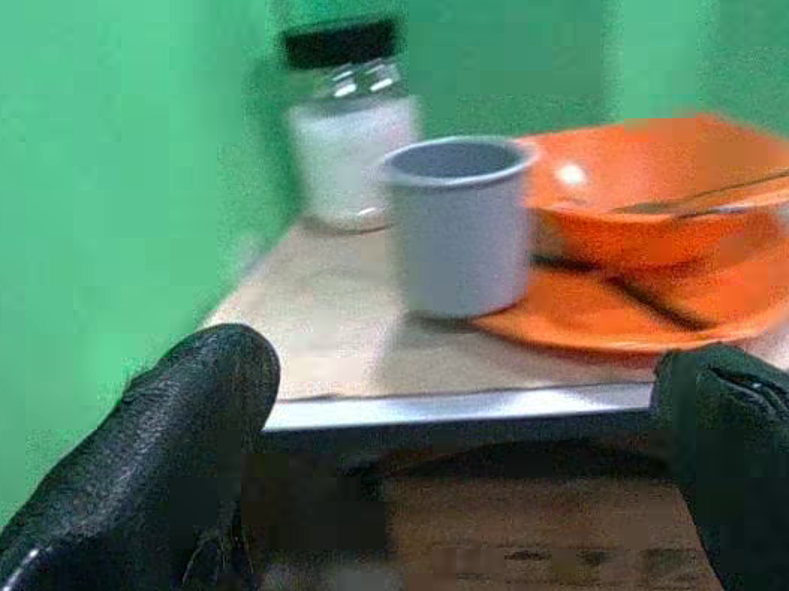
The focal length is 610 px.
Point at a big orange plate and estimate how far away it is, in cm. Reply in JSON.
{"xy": [743, 288], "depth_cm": 34.9}
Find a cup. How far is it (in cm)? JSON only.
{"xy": [457, 189], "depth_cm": 32.0}
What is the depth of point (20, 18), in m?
0.307
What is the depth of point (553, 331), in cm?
33.7
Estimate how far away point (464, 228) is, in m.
0.334
